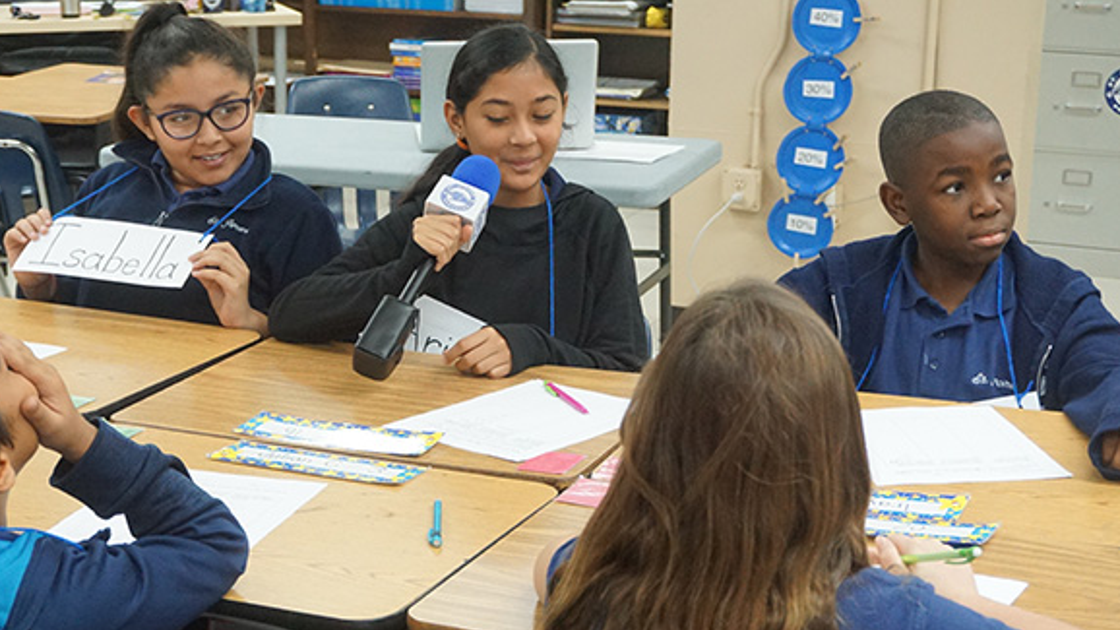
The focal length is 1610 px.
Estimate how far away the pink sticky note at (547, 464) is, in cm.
195.5
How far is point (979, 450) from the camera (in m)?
1.946
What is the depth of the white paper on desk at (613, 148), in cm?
376.6
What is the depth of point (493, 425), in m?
2.109
